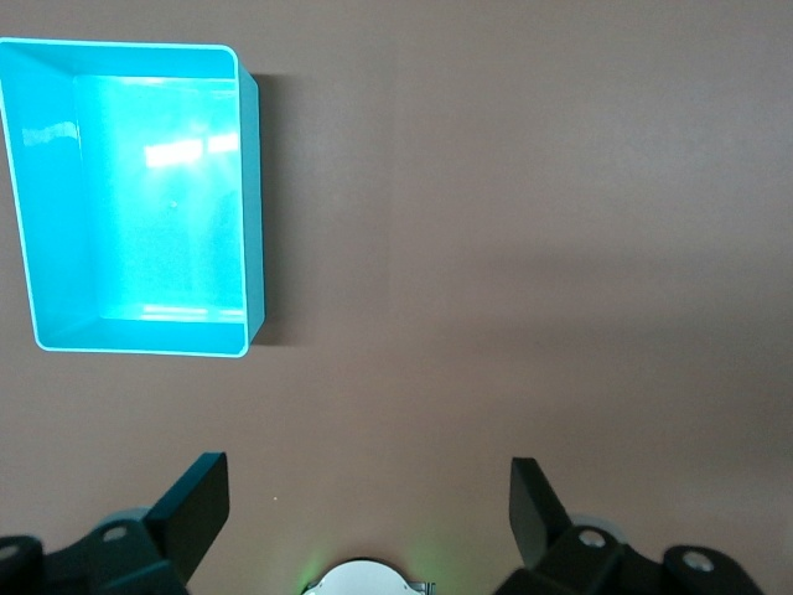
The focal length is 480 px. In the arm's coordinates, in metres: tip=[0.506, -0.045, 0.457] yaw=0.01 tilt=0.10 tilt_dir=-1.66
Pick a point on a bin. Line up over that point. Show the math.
Bin: at (254, 198)
Spot straight below the gripper: (395, 285)
Gap right in the picture: about -0.157 m
Gap up in the picture: about 0.111 m
Picture right, in the arm's axes = (cos(yaw), sin(yaw)) = (cos(0.01), sin(0.01)) = (1.000, 0.010)
Picture up, in the arm's axes = (-sin(yaw), cos(yaw)) = (-0.010, 1.000)
Move = gap right * picture right + gap up * picture up = -0.157 * (1.000, 0.010) + 0.111 * (-0.010, 1.000) = (-0.158, 0.109) m
New position = tip + move = (0.506, -0.045) + (-0.158, 0.109) = (0.348, 0.064) m
Distance to move = sqrt((-0.158)^2 + 0.109^2) = 0.192 m
Already lined up (within 0.02 m)? 0.192 >= 0.02, so no
